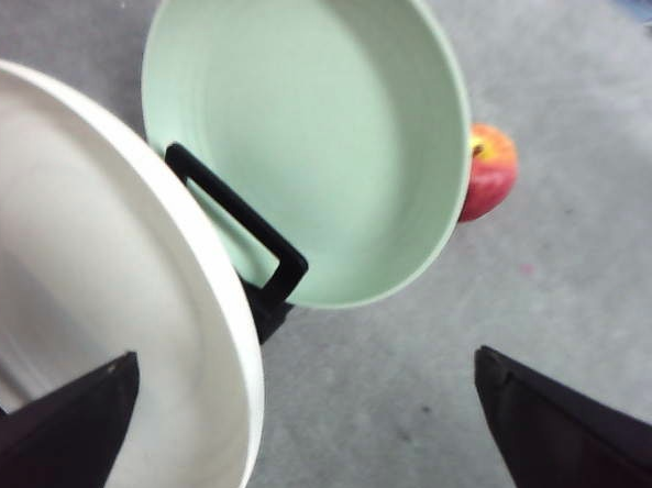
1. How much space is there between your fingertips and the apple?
11.9 inches
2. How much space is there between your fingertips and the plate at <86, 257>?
5.0 inches
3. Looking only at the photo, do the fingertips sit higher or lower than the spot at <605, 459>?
higher
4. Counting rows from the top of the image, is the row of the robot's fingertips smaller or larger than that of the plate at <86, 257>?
larger
